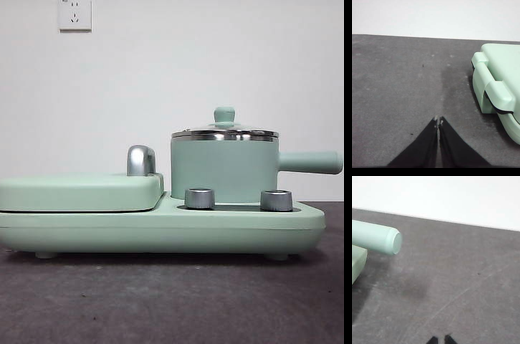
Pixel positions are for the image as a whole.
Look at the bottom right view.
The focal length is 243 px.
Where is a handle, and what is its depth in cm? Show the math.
Location: (366, 235)
Edge pixels: (360, 246), (365, 222)
Apparent size = sqrt((365 - 360)^2 + (246 - 222)^2) = 25 px
Physical size: about 2.7 cm
Distance = focal length * physical size / apparent size = 243 * 2.7 / 25 = 26.2 cm
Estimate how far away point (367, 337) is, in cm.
29.4
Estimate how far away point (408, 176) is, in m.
0.66
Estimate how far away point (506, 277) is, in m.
0.47
